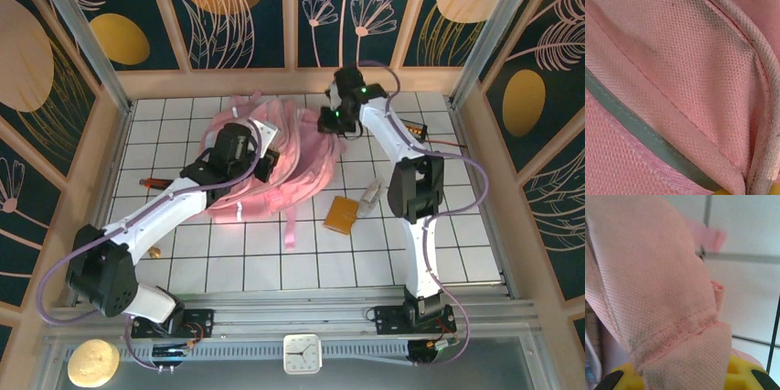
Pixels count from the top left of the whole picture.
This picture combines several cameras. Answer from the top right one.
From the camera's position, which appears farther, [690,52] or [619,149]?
[619,149]

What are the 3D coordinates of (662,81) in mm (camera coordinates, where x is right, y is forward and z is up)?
(-6, 104, 5)

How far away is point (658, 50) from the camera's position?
4.08 inches

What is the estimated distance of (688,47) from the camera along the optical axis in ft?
0.322

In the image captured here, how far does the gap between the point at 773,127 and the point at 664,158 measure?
0.036 metres

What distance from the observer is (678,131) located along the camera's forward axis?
9.7 cm

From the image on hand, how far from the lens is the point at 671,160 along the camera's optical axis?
0.331 feet

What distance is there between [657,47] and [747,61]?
0.030 m

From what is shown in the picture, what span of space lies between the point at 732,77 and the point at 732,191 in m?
0.030

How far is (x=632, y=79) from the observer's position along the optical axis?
0.107 metres

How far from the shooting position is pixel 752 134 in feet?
0.295

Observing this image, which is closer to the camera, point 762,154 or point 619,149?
point 762,154

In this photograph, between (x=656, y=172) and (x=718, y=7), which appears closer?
(x=718, y=7)

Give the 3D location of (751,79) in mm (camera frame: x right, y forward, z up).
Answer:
(19, 90, 5)

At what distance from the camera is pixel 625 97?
106 mm

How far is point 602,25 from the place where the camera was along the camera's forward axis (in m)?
0.116

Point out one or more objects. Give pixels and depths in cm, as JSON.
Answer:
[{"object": "student bag", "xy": [644, 50], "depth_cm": 10.7}]
